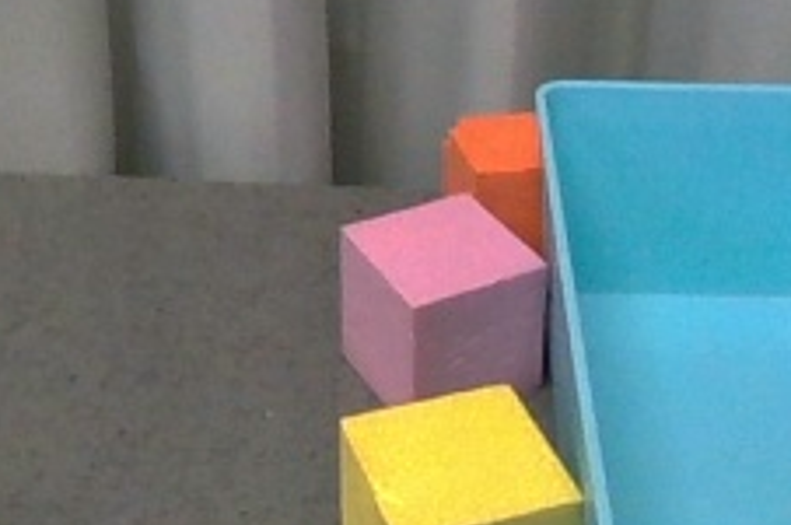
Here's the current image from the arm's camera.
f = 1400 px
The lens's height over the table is thirty-five centimetres.
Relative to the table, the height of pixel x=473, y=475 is six centimetres.
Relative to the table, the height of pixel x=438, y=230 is six centimetres.
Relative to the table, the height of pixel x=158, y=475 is zero centimetres.
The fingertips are twenty-eight centimetres off the table.
